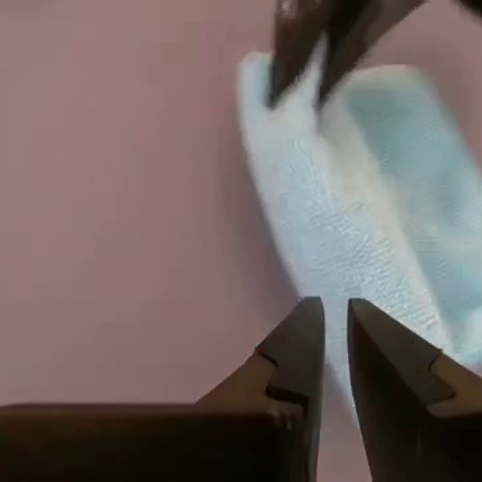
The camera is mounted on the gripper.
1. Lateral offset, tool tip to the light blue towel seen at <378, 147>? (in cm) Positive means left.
-3.5
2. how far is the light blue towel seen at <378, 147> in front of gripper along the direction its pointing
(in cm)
13.6
